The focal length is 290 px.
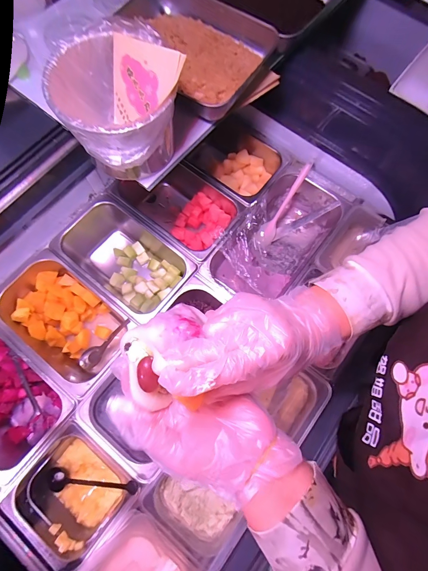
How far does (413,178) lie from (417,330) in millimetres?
402

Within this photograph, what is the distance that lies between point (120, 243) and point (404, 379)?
58.7 cm

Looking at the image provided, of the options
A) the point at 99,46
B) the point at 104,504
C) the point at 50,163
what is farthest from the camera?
the point at 104,504

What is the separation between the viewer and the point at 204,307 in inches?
24.07

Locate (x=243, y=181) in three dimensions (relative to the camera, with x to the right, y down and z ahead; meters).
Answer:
(0.067, -0.233, 0.651)

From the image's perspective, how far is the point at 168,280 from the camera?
0.636 m

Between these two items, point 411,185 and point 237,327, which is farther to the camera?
point 411,185

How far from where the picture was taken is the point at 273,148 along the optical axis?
662 millimetres

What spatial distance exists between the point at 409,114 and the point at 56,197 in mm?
668

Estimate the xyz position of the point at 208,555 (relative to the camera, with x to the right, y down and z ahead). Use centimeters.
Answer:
(-0.8, 41.0, 44.0)

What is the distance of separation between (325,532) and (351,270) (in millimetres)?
227

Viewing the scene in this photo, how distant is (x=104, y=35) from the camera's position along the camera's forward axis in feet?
1.171

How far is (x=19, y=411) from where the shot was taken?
0.573 meters

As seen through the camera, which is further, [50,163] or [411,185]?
[411,185]

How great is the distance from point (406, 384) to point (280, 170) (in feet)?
1.664

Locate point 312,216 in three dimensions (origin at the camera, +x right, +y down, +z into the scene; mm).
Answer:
(223, -156, 653)

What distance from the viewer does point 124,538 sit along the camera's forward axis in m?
0.440

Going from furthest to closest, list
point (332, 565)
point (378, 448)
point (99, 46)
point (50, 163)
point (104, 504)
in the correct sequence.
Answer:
1. point (104, 504)
2. point (50, 163)
3. point (99, 46)
4. point (378, 448)
5. point (332, 565)

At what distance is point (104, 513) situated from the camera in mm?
520

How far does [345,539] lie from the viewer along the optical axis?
0.227 meters

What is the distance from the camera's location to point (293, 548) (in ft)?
0.718

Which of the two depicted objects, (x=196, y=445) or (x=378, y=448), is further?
(x=378, y=448)

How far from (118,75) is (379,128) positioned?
438mm
